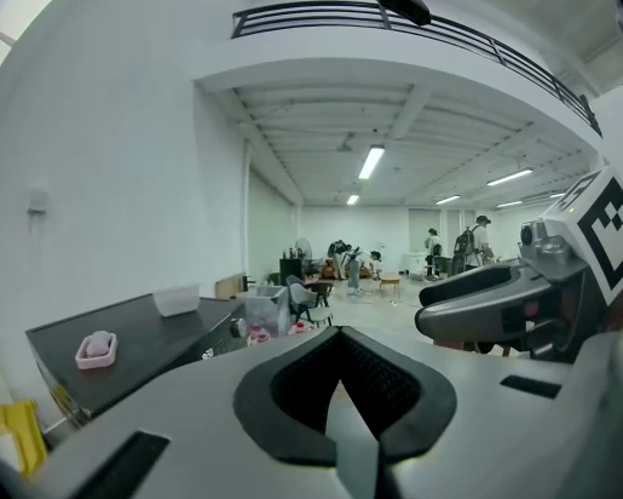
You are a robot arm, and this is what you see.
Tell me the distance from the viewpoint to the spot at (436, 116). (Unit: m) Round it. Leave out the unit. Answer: 1.46
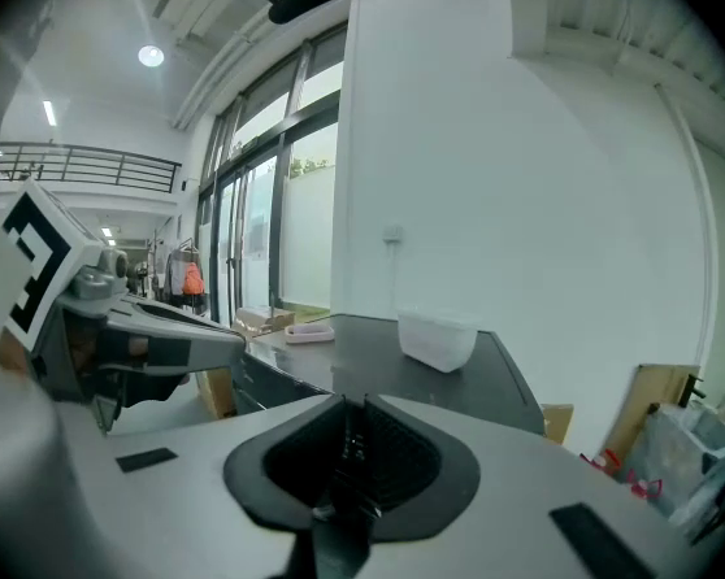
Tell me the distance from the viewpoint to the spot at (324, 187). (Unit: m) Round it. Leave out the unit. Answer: 1.48
